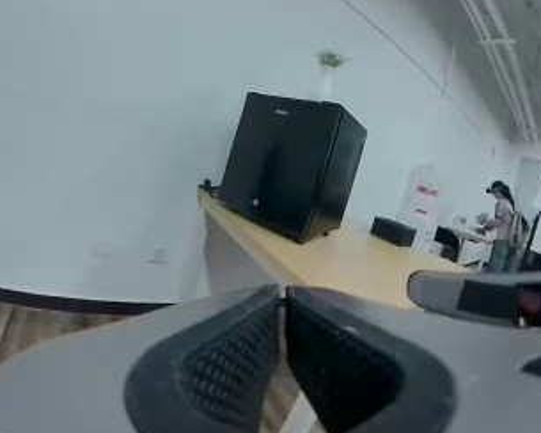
**Please determine whether the fridge seen at <293, 164> is closer to the camera than the spot at <481, 80>. (Y/N)**
Y.

**the spot at <350, 178> vs the spot at <318, 38>, which is further away**
The spot at <318, 38>.

**Identify whichever of the spot at <178, 36> and the spot at <394, 160> lies farther from the camera.**
The spot at <394, 160>.

**which of the spot at <373, 185> and the spot at <403, 219> does the camera see from farther away**
The spot at <403, 219>.

**Measure the straight-line distance from the spot at <350, 178> to the fridge seen at <293, 164>. A rough figure will do.**
1ft.

